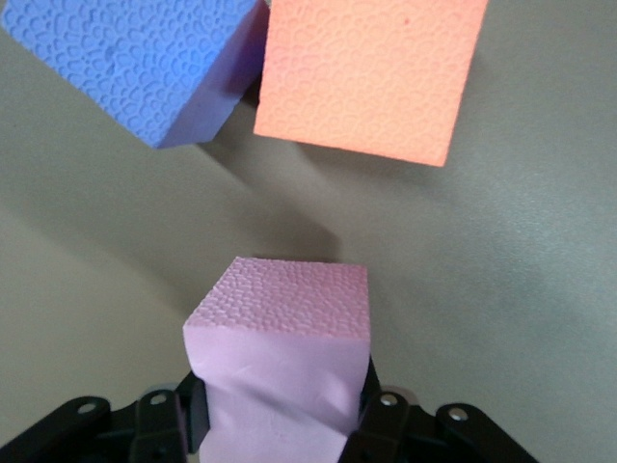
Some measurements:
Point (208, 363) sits 5 in from the camera.
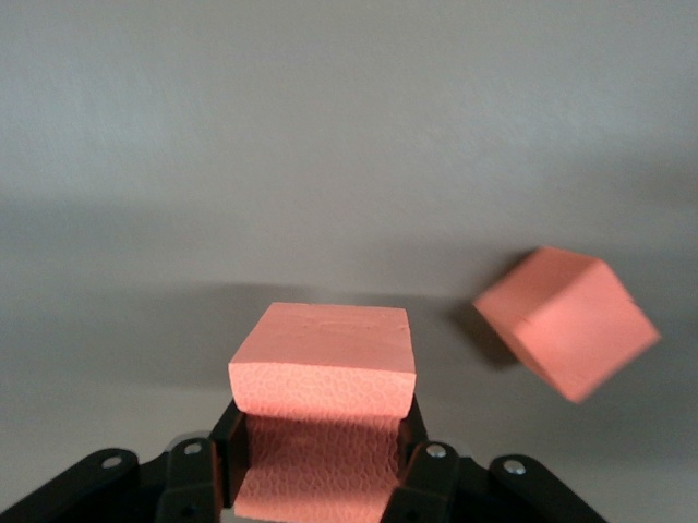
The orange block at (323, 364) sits 5 in from the camera.
